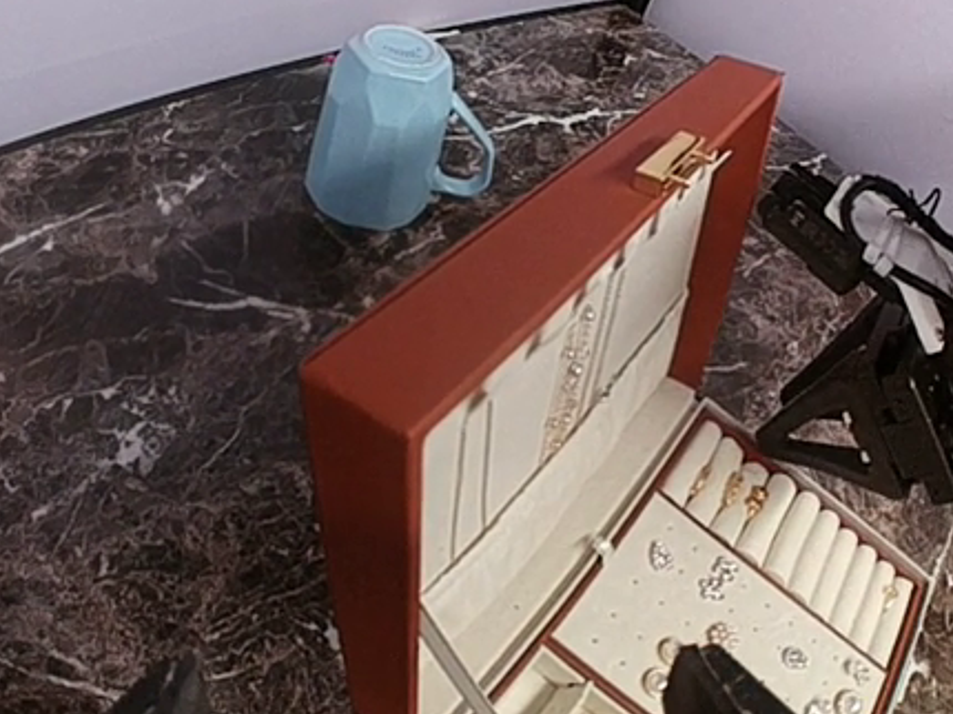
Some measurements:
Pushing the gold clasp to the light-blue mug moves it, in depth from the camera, farther
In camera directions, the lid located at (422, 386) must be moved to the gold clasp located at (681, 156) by 2.8 inches right, 2.1 inches up and 2.3 inches forward.
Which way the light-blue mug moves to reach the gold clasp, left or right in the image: right.
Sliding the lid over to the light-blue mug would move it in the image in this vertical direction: up.
